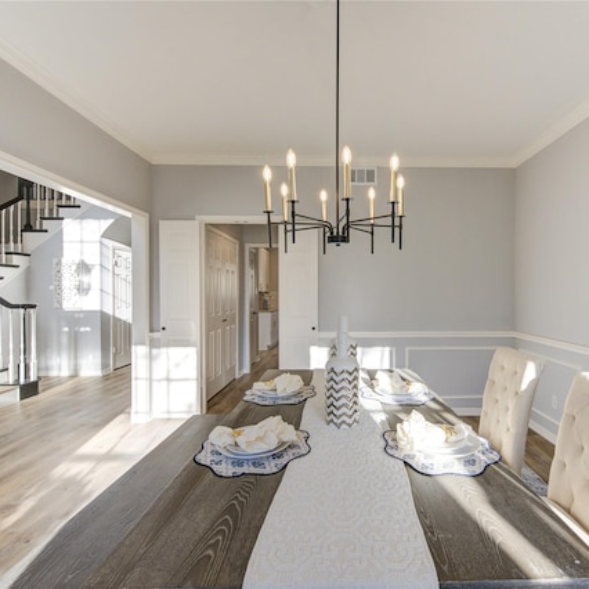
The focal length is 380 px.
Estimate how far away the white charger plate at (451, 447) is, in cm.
130.9
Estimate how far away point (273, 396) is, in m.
2.033
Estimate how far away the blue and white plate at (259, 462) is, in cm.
128.2
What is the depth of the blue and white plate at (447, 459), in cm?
128.2
